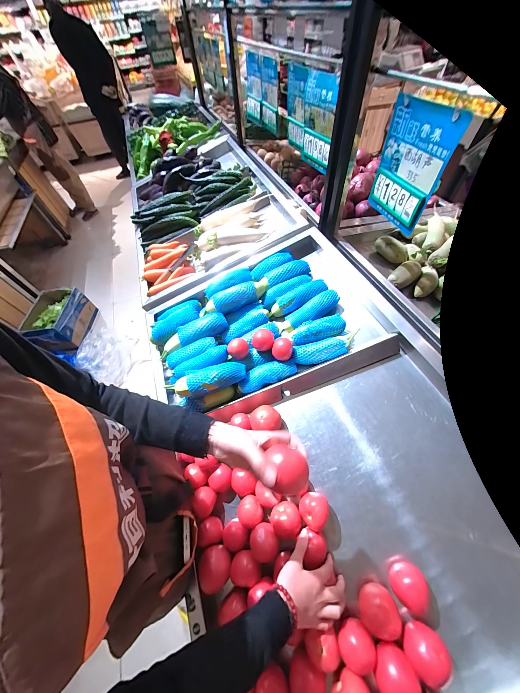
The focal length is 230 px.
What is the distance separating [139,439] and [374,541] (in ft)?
1.73

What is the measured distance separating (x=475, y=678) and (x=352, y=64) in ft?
4.34

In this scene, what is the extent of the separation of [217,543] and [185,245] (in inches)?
47.16

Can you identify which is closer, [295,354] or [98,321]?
[295,354]

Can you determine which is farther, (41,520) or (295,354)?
(295,354)

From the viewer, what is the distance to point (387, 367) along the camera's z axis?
25.32 inches

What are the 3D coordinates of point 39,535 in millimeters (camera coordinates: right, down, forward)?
(-158, 136, 164)

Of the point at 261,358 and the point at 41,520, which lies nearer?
the point at 41,520

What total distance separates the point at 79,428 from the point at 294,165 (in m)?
1.61

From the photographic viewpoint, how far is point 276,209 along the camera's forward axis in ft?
3.66

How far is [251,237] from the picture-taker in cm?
98.5

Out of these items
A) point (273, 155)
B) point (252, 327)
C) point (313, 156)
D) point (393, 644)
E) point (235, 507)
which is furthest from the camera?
point (273, 155)

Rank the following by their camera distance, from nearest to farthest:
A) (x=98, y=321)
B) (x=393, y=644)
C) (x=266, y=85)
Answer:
(x=393, y=644)
(x=266, y=85)
(x=98, y=321)

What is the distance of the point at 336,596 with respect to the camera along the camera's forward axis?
426 millimetres

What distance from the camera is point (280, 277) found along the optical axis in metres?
0.85

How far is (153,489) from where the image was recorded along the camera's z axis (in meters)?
0.39

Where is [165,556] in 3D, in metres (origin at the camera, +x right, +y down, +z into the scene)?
(-0.153, 0.339, 0.367)

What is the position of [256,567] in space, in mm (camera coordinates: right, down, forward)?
(-9, 474, 487)

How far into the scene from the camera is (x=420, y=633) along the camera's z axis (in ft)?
1.30

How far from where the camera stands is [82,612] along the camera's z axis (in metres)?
0.17

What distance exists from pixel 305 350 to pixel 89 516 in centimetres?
58.0

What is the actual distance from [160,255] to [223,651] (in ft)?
4.07

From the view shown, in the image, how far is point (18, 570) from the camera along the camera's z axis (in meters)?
0.15
